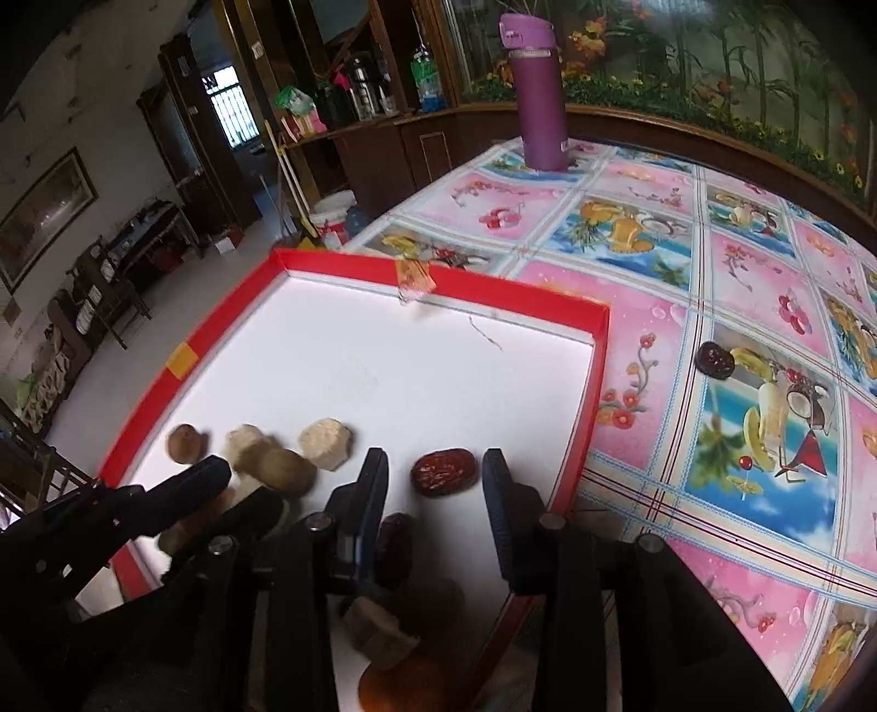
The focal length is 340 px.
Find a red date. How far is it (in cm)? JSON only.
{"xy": [443, 472], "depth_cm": 13.1}
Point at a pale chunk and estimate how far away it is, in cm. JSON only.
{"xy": [379, 630], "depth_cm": 7.8}
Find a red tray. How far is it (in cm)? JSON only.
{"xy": [510, 296], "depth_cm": 18.6}
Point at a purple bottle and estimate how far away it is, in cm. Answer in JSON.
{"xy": [540, 93], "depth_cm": 28.7}
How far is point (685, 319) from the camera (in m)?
0.174
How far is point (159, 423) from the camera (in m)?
0.189
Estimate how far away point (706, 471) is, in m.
0.118
